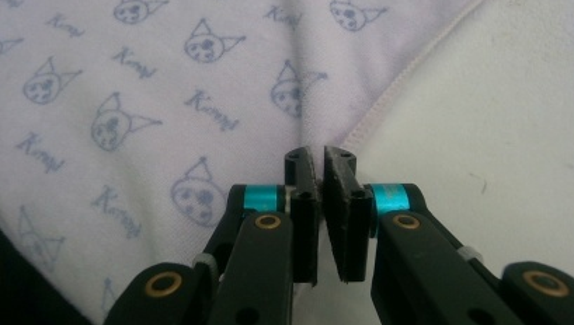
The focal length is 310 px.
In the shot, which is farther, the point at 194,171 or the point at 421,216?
the point at 194,171

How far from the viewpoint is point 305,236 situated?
7.8 centimetres

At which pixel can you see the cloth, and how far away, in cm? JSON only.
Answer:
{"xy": [163, 93], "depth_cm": 13.6}

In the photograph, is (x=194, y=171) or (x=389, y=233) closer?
(x=389, y=233)

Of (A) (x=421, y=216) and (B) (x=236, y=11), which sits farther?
(B) (x=236, y=11)

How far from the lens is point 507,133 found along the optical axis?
11.9 cm

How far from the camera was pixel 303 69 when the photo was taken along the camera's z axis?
142 mm

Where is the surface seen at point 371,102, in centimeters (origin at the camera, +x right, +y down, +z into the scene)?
(3.6, -2.6, 13.1)

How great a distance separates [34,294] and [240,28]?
0.137 metres

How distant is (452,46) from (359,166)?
0.076 meters

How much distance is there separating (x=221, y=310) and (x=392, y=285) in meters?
0.037

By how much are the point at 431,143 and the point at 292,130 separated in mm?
55

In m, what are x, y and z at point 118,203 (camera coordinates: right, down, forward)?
(-0.059, 0.015, 0.107)

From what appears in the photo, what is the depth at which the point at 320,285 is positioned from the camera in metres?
0.088

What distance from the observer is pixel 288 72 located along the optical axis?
13.9cm

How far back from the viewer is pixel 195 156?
0.116 meters

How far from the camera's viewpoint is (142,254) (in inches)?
3.81

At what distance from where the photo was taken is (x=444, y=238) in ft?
0.206
